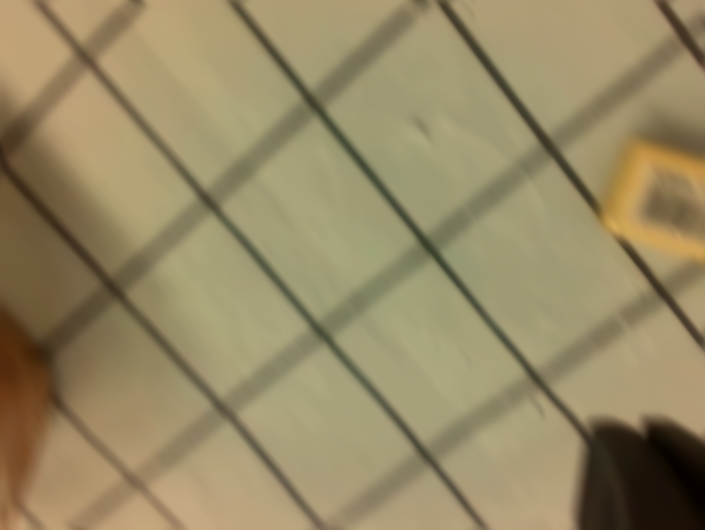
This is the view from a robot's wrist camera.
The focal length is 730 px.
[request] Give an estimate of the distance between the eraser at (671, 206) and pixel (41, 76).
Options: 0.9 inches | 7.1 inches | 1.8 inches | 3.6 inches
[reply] 7.1 inches
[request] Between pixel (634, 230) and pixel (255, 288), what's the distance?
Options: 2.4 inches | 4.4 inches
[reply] 4.4 inches
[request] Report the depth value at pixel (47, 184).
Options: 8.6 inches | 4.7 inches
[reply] 8.6 inches
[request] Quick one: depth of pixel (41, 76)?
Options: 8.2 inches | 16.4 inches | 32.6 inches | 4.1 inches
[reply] 8.2 inches
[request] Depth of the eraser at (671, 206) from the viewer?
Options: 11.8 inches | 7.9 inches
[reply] 7.9 inches
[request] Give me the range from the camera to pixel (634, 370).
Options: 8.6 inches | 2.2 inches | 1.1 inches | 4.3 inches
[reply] 8.6 inches
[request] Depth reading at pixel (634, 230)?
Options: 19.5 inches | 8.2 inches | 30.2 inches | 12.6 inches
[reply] 8.2 inches
